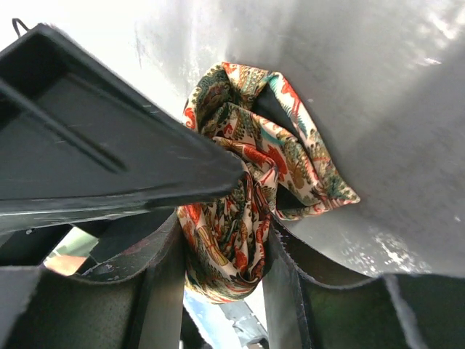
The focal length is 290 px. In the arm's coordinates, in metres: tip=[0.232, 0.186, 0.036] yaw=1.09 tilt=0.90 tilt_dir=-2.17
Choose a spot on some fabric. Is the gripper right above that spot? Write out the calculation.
Fabric: pixel (225, 229)
Where the gripper would land: (262, 192)
Offset right in the image: about 0.020 m (as if seen from straight overhead; perspective puts the point's pixel left of the landing spot)
Offset up in the image: about 0.024 m (as if seen from straight overhead; perspective puts the point's pixel below the landing spot)
Image right, in the arm's axes = (cos(yaw), sin(yaw)) = (cos(1.09), sin(1.09)) = (0.462, 0.887)
Image up, in the arm's axes = (-sin(yaw), cos(yaw)) = (-0.887, 0.462)
Move = offset right * image right + offset up * image up = 0.020 * (0.462, 0.887) + 0.024 * (-0.887, 0.462) = (-0.012, 0.029) m
Target = tip + move = (0.232, 0.186) + (-0.012, 0.029) = (0.220, 0.215) m
Length of the move = sqrt((-0.012)^2 + 0.029^2) = 0.031 m
Lined up (within 0.02 m)? 0.031 >= 0.02, so no
